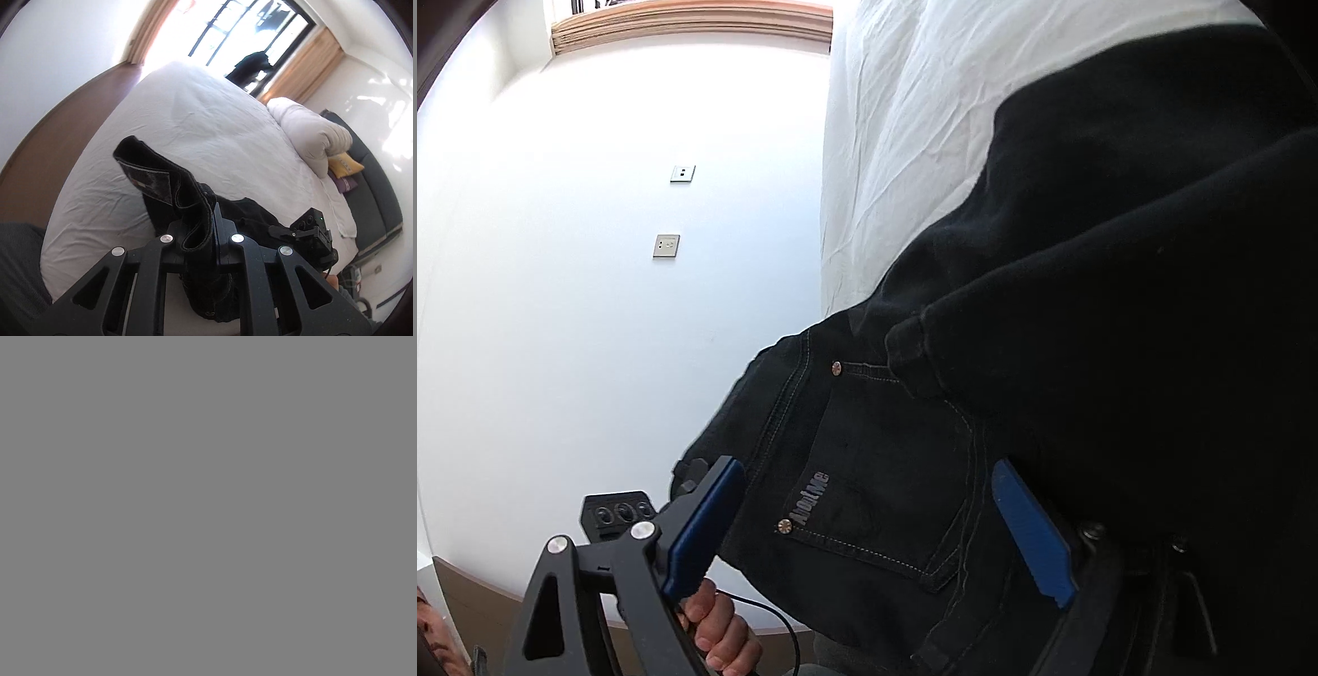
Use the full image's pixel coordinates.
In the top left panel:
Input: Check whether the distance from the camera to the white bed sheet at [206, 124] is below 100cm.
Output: yes
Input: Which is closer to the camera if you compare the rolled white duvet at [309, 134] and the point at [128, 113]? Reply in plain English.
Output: Checking the rolled white duvet at [309, 134] against the point at [128, 113], the one with less depth is the point at [128, 113].
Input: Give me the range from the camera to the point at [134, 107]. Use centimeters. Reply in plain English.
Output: The distance between the lens and the point at [134, 107] is 43.5cm.
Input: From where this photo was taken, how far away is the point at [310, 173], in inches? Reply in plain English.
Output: Along the camera's viewing axis, the point at [310, 173] is 44.5in out.
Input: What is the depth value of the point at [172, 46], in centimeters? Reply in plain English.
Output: The depth of the point at [172, 46] is 216.0cm.
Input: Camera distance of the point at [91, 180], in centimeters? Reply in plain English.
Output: The estimated depth of the point at [91, 180] from the camera is 24.2cm.
